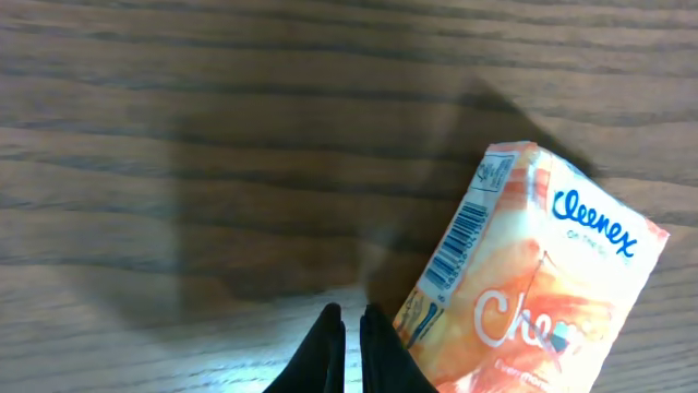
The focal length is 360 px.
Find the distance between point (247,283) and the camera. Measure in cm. 10.6 cm
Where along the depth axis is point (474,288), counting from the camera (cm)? 8.7 cm
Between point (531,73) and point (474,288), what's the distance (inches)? 3.0 in
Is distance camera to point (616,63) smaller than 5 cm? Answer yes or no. No
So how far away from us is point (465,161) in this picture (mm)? 115 mm
